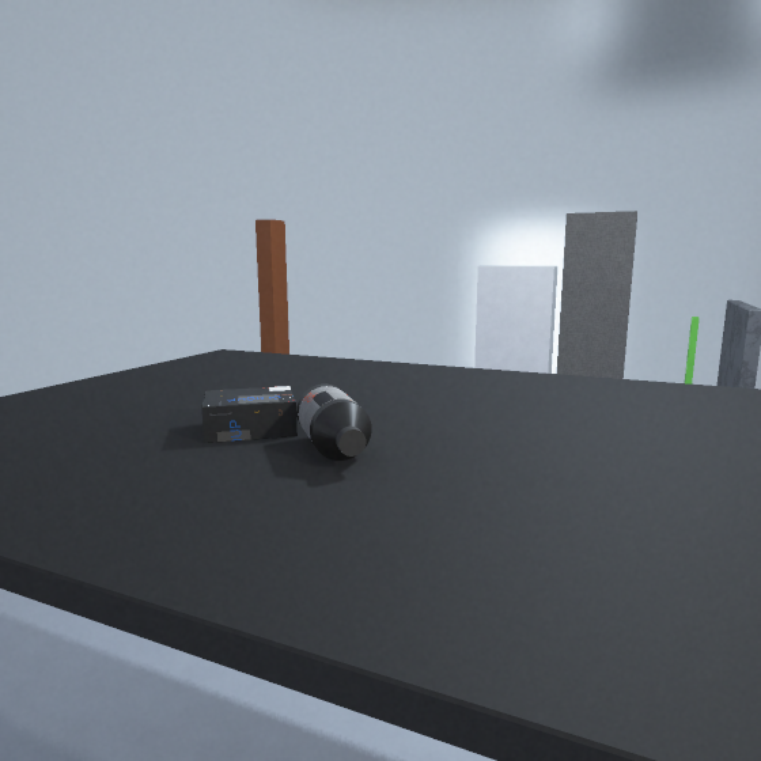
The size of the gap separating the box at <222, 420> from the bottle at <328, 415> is 8 mm.
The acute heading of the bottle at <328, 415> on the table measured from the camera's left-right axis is 72°.
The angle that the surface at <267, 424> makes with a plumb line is 0°.
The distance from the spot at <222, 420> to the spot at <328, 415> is 167 mm.
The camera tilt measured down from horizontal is 12°.
